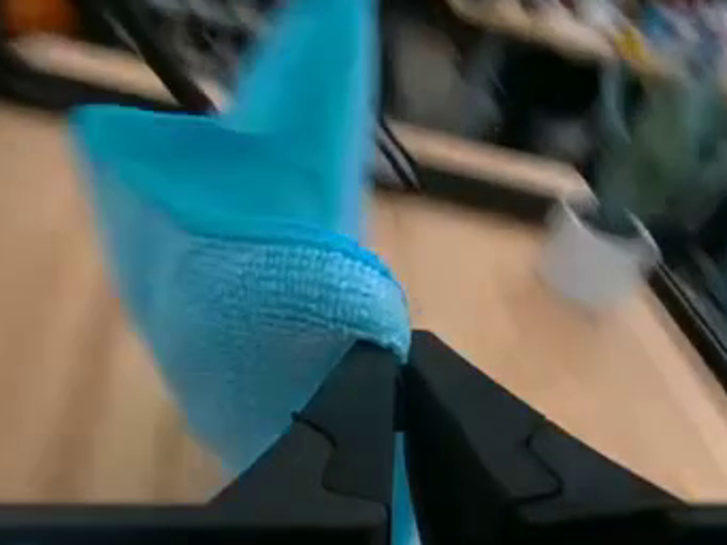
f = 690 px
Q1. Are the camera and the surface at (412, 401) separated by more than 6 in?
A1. no

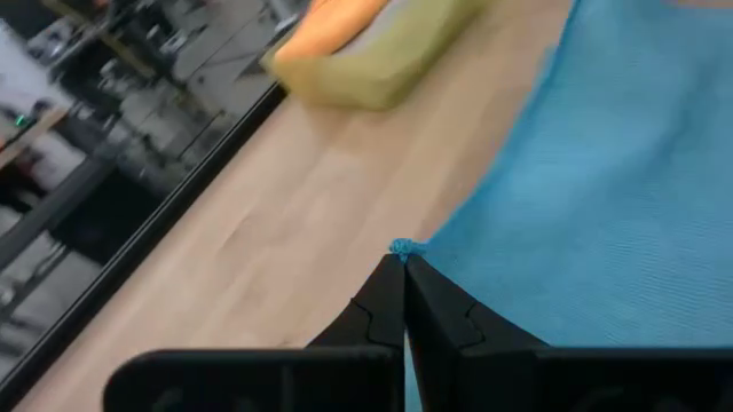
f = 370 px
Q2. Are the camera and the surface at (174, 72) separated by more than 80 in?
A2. yes

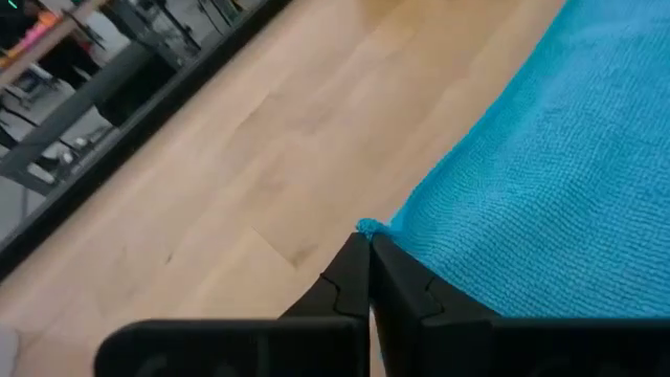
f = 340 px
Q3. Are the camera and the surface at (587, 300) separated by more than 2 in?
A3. yes

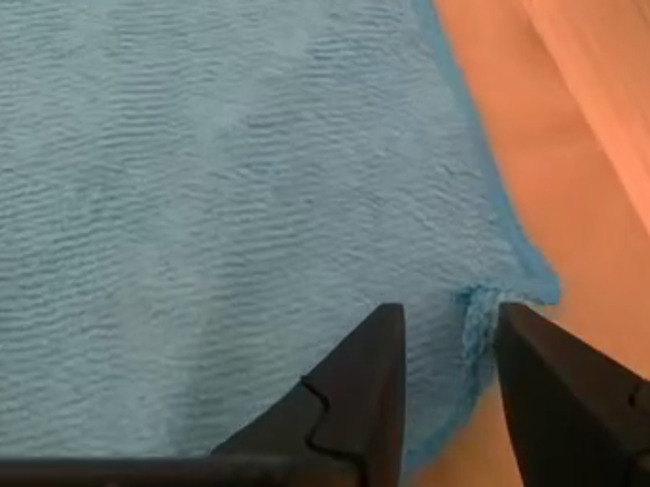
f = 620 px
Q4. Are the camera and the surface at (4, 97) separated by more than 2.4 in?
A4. yes

